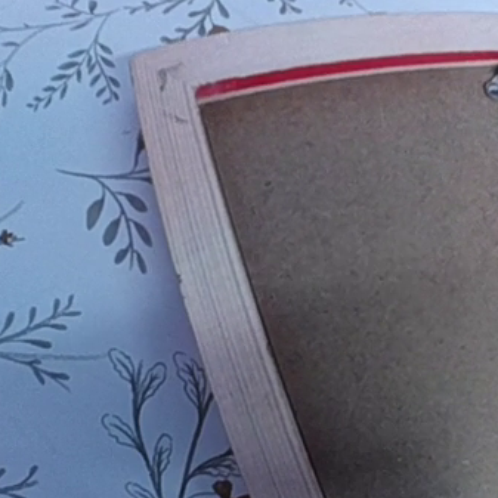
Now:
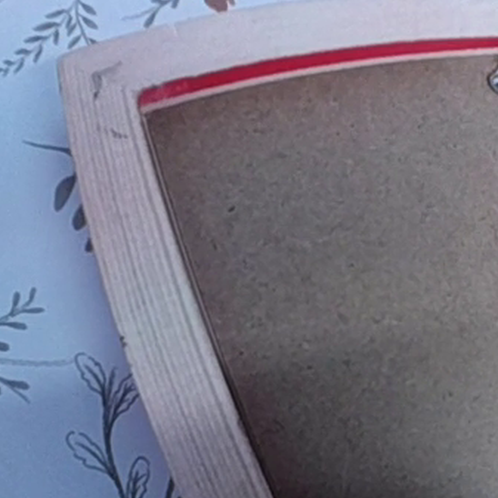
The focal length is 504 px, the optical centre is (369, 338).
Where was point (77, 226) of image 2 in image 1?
[107, 242]
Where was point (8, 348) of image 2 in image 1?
[50, 345]
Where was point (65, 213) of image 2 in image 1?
[96, 231]
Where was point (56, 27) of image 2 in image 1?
[78, 66]
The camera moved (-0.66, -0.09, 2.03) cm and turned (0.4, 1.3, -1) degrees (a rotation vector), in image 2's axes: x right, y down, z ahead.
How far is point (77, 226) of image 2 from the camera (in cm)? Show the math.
Same point in image 1: (107, 242)
Lens distortion: too large to triangulate
Depth by eye ≈ 9.6 cm
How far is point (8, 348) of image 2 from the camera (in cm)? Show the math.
Same point in image 1: (50, 345)
Lens distortion: too large to triangulate
Depth by eye ≈ 8.9 cm
